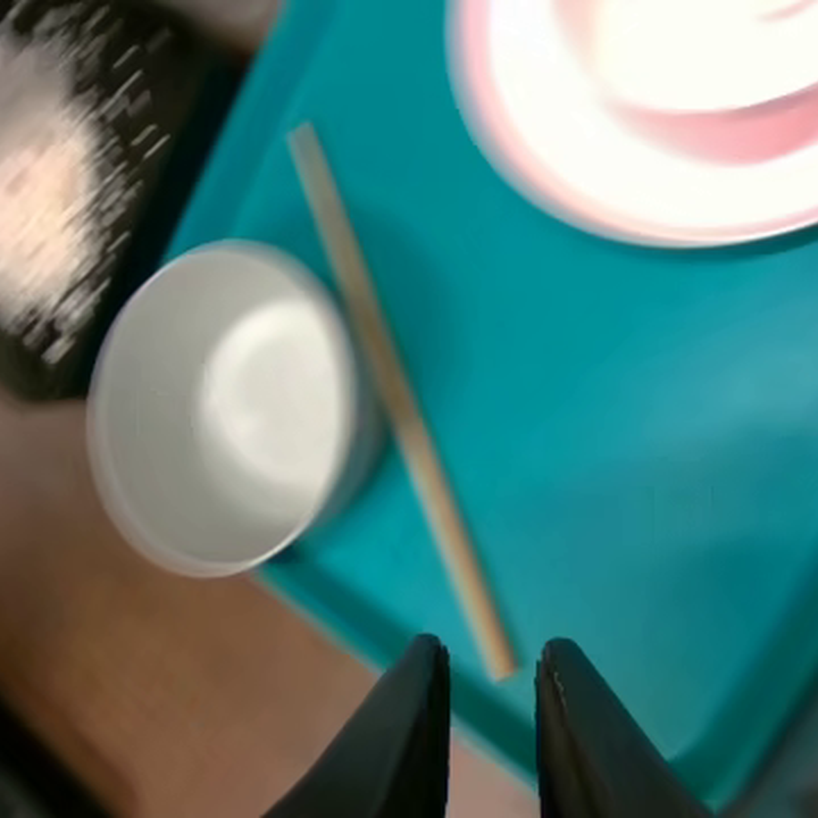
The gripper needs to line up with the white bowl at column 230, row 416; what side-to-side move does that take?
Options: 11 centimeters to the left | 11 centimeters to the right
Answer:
11 centimeters to the left
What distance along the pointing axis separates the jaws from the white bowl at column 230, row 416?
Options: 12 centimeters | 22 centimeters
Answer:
22 centimeters
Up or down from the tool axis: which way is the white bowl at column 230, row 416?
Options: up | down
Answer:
down
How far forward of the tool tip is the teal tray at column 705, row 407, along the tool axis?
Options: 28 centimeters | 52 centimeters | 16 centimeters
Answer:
16 centimeters
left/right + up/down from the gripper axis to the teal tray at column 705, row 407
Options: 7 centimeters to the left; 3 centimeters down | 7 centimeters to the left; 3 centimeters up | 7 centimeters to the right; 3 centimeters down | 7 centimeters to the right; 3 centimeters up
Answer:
7 centimeters to the right; 3 centimeters down
